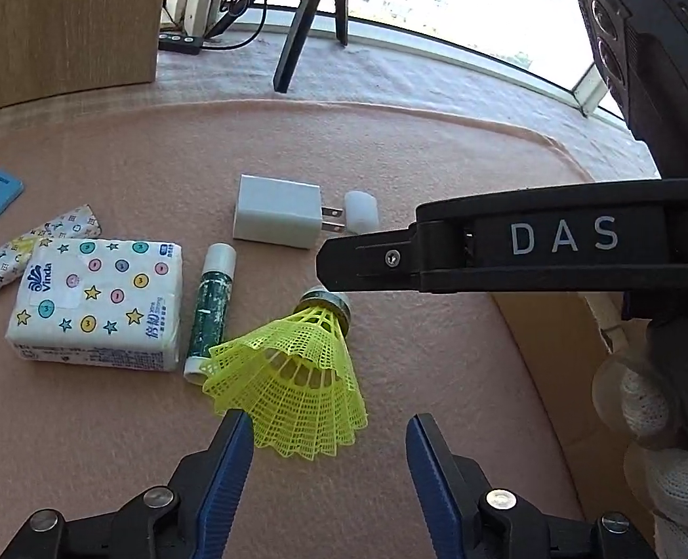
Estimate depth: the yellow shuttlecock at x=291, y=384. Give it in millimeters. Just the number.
173

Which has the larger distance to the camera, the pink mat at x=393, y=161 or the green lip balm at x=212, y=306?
pink mat

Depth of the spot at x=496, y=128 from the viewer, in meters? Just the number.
0.45

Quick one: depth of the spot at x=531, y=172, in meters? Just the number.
0.41

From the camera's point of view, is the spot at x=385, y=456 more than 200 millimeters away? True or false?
False

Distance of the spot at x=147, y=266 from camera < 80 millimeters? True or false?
False

